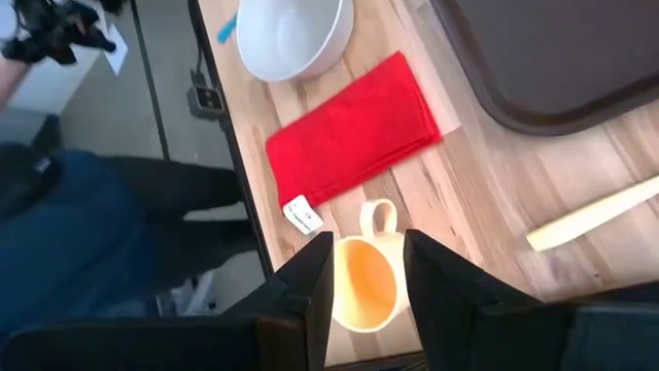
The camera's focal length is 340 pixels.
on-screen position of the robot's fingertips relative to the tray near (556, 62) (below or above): below
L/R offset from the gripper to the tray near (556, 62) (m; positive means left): -0.187
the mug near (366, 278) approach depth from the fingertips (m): 0.173
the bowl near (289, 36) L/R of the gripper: left
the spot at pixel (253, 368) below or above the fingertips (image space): below
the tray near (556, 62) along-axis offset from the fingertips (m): 0.222
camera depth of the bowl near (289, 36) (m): 0.466
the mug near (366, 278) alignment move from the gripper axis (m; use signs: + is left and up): -0.018, -0.139
